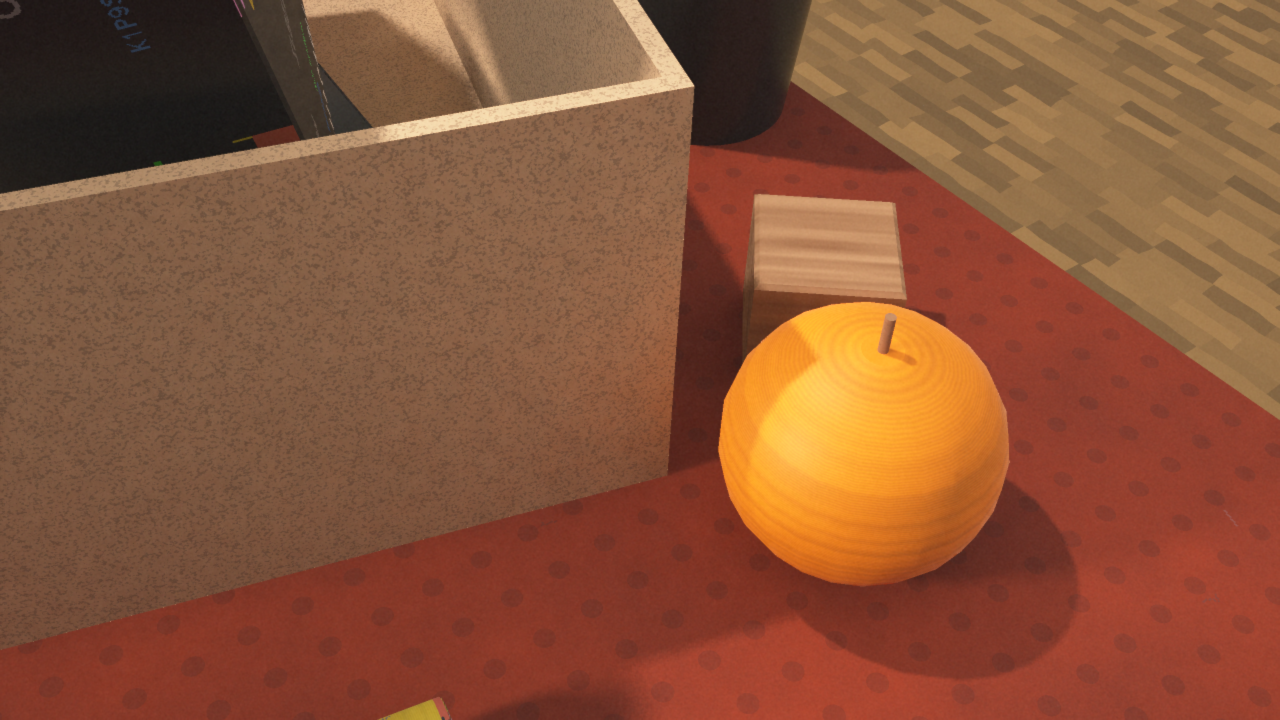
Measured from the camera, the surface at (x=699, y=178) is 42.1 cm away.
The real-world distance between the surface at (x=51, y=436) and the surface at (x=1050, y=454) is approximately 24.4 cm.
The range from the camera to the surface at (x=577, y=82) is 31.1 cm.
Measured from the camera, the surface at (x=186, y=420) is 26.2 cm away.
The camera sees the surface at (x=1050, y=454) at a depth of 34.2 cm.
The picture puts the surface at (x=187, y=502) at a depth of 27.9 cm.
